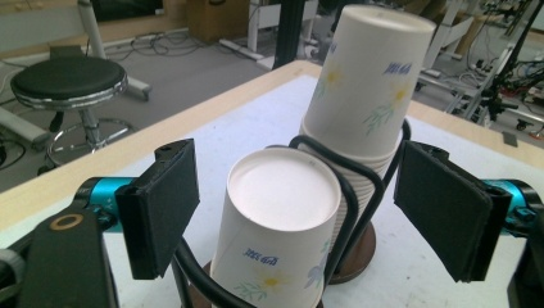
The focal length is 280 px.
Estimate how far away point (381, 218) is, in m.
0.303
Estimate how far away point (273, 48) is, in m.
2.430
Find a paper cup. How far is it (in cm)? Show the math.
Pixel: (284, 195)
Edges: (222, 217), (330, 238)
Apparent size = √((330 - 222)² + (238 - 217)²) = 110 px
Actual size ≈ 5.1 cm
Distance = focal length · actual size / apparent size = 280 · 5.1 / 110 = 13.0 cm
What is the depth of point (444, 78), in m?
2.302
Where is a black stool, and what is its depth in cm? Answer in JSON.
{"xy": [67, 84], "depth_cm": 85.3}
